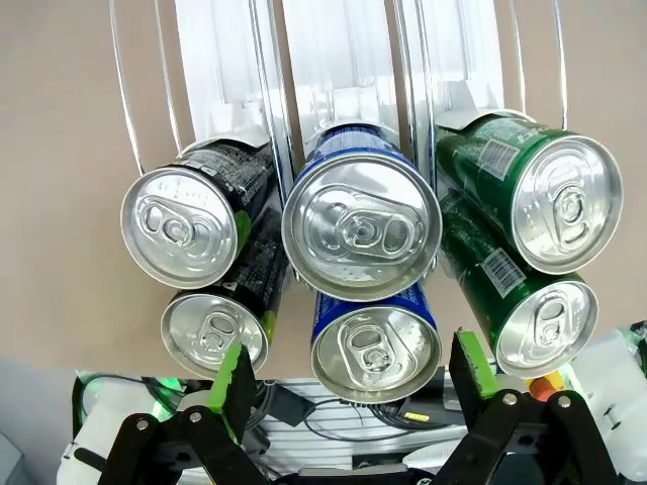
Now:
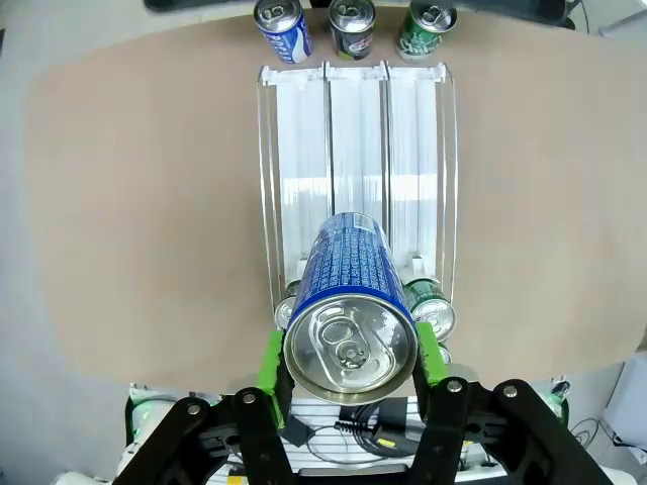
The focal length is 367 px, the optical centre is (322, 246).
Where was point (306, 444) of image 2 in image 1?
[305, 421]
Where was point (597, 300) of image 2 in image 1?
out of view
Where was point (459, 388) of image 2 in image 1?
on the gripper
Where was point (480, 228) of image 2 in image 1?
[574, 47]
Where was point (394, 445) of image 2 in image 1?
[428, 418]
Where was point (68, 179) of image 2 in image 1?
out of view
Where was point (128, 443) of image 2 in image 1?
[77, 437]
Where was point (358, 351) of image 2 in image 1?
moved
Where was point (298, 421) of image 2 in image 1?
[290, 394]
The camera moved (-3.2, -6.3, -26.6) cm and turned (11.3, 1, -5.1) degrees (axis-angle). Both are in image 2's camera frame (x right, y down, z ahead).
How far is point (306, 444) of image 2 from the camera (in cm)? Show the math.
Same point in image 1: (305, 421)
Lens distortion: too large to triangulate
Estimated depth ≈ 76.7 cm
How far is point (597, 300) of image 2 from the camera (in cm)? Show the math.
Same point in image 1: out of view, so can't triangulate
Estimated depth ≈ 50.3 cm
